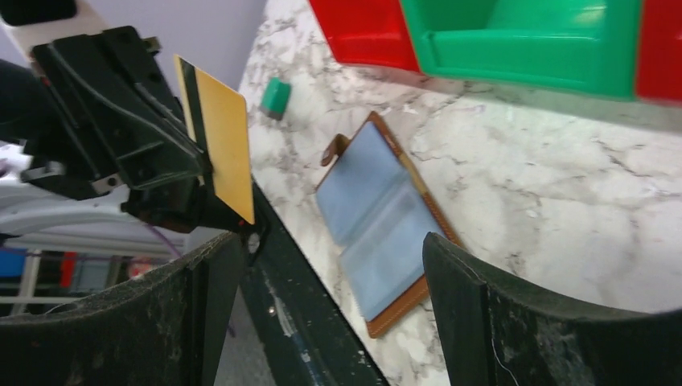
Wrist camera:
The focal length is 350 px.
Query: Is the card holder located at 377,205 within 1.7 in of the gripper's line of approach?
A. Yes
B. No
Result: B
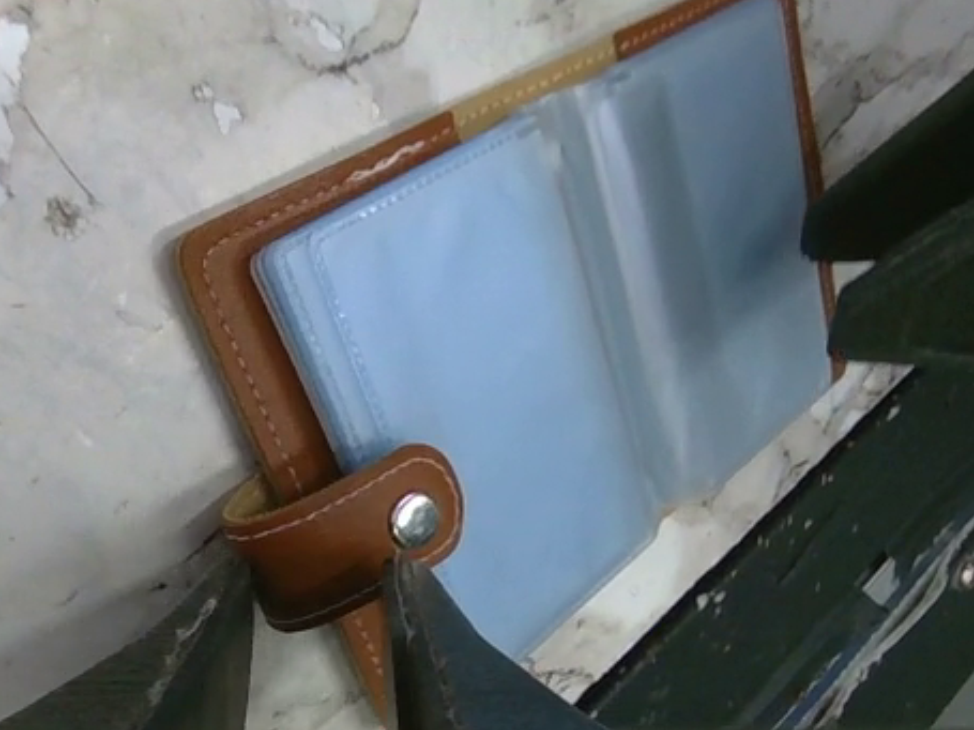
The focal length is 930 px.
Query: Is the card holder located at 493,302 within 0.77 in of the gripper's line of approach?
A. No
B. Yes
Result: A
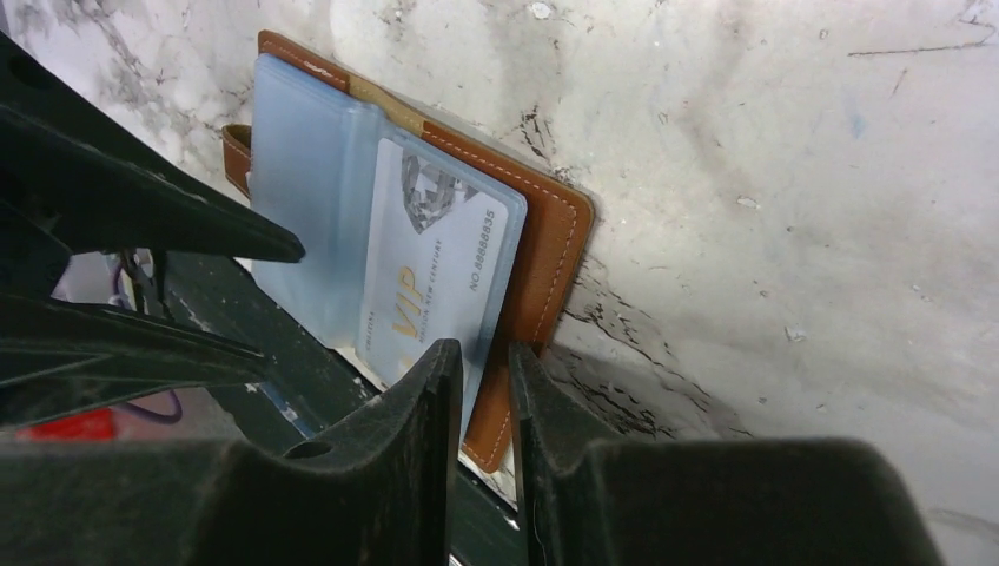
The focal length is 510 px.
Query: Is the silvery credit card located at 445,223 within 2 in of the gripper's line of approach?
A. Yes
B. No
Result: A
